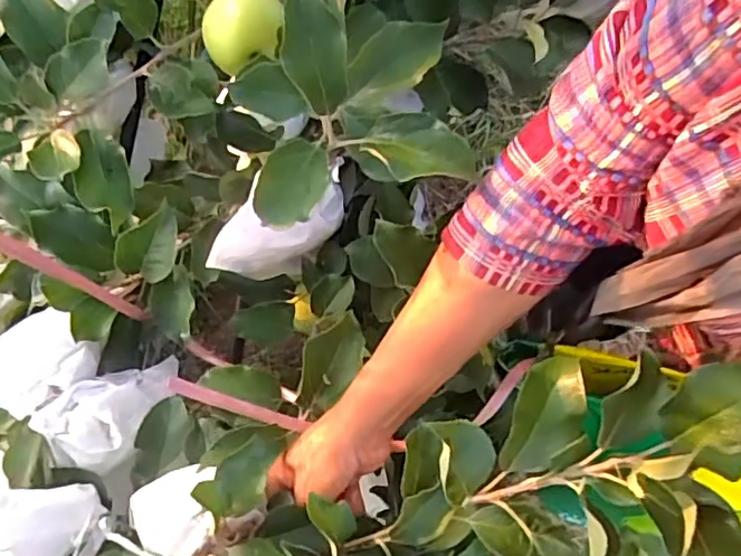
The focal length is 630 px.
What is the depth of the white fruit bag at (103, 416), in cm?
52.9
